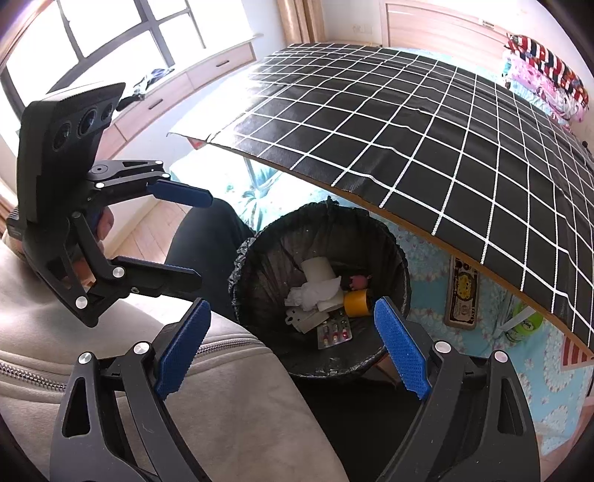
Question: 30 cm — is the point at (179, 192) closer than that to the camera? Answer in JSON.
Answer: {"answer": true}

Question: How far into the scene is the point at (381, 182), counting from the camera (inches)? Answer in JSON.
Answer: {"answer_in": 7.4}

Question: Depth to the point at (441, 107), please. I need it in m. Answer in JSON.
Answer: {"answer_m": 0.232}

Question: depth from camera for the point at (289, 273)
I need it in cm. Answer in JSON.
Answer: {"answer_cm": 40.0}

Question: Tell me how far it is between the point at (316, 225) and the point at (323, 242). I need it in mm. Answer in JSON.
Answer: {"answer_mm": 42}

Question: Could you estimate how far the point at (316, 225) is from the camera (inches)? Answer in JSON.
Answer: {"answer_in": 13.5}

